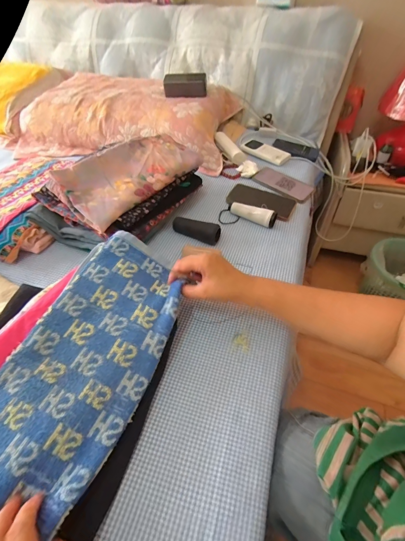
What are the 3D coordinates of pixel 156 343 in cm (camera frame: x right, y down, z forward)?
(-6.2, 10.0, 36.4)

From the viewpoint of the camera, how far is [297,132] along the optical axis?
938 mm

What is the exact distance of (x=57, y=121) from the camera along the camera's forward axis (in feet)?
2.71

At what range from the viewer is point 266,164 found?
0.78 m

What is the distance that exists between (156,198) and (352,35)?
814 millimetres

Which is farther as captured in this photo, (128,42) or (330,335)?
(128,42)

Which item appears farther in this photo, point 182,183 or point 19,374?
point 182,183

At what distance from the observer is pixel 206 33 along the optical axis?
0.91 meters

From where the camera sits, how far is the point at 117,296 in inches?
15.55

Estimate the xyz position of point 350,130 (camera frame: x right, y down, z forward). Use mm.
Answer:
(618, -582, 1113)

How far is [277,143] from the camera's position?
0.89 m

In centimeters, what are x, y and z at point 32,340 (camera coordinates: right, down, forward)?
(-21.9, 9.0, 34.5)

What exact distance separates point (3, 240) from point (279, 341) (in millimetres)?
535

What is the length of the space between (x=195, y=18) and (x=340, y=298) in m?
1.08

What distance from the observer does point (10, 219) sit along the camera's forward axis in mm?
524

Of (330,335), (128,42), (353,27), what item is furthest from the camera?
(128,42)

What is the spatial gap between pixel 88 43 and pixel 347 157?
1056mm

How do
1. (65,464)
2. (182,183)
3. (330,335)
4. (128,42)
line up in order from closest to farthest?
(65,464), (330,335), (182,183), (128,42)

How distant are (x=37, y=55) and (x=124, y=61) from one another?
39.0cm

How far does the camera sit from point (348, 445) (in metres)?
0.33

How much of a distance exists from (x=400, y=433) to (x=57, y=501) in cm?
38.6

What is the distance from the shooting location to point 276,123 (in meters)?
0.94

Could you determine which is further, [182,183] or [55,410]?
[182,183]
